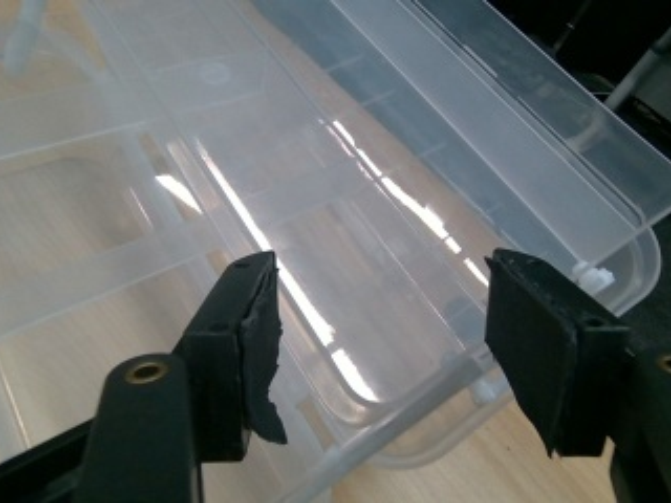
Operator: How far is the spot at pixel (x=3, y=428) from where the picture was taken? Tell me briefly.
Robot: The depth of the spot at pixel (x=3, y=428) is 25.1 cm.
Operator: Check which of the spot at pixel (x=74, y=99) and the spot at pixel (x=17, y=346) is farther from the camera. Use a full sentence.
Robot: Of the spot at pixel (x=74, y=99) and the spot at pixel (x=17, y=346), the one with the larger depth is the spot at pixel (x=74, y=99).
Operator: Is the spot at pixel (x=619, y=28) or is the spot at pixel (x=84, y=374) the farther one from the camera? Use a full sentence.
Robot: Comparing the spot at pixel (x=84, y=374) and the spot at pixel (x=619, y=28), the more distant object is the spot at pixel (x=619, y=28).
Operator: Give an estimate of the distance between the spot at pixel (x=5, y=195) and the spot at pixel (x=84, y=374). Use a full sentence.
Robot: The spot at pixel (x=5, y=195) and the spot at pixel (x=84, y=374) sit about 15.2 cm from each other.
